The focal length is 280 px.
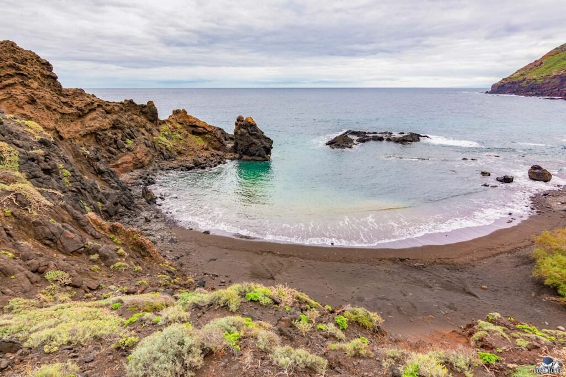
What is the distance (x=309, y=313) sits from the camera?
10.2 m

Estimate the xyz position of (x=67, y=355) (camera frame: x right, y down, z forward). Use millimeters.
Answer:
(-4961, 3840, 6438)

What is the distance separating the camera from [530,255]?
1880cm

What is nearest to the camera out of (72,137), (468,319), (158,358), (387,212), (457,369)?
(158,358)

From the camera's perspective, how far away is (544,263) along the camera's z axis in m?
15.9

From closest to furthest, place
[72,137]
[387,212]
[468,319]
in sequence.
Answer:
[468,319] < [387,212] < [72,137]

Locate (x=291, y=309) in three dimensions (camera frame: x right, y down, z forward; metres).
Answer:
(0.31, 4.44, 10.22)

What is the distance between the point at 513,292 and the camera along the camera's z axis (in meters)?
15.9

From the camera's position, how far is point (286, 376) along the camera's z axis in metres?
6.49

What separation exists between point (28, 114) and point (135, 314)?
29.5 meters

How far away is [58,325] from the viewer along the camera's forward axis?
24.0 ft

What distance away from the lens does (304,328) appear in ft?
29.9

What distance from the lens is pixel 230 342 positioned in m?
7.19

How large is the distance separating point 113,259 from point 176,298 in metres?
4.45

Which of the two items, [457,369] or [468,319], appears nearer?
[457,369]

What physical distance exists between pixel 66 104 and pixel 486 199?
164ft

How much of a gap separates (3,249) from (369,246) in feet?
66.2

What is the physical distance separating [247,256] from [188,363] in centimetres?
1369

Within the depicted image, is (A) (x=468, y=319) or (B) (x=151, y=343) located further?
(A) (x=468, y=319)

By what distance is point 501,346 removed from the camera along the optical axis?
962 cm

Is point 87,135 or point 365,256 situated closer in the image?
point 365,256

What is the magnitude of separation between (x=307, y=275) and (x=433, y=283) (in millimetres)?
7672

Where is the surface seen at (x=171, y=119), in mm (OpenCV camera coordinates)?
(-19685, -12163, 49375)
